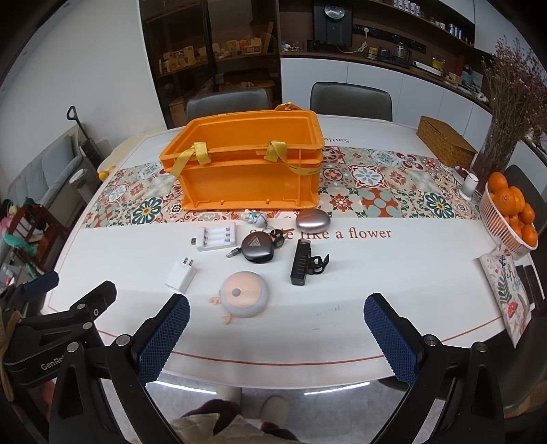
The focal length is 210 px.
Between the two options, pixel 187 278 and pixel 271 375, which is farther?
pixel 187 278

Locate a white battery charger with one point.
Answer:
(216, 236)

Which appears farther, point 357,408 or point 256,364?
point 357,408

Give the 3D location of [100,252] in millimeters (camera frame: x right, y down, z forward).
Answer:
(-427, 42, 378)

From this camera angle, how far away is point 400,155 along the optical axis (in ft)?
1.825

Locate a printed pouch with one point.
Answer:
(509, 290)

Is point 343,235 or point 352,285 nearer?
point 352,285

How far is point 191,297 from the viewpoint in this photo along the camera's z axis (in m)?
0.314

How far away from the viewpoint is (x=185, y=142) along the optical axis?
15.20 inches

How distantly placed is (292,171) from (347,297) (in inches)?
9.01

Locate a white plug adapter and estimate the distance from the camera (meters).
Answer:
[181, 272], 0.320 meters

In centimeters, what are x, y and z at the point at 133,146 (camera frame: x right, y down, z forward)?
(-117.2, -73.1, 132.2)

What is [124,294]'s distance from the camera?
314 millimetres

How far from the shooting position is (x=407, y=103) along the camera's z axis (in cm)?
101.7

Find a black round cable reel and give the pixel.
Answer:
(258, 247)

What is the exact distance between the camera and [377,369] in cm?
22.9

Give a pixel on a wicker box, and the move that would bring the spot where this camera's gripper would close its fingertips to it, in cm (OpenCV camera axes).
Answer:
[444,140], offset (57.8, -36.6, 37.0)

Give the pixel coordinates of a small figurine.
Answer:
(254, 217)

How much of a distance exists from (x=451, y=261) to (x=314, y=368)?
1.120ft

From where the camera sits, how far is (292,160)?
32.5cm

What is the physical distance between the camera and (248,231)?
1.294 ft

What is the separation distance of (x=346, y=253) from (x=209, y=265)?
238 mm

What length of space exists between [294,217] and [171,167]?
0.254m
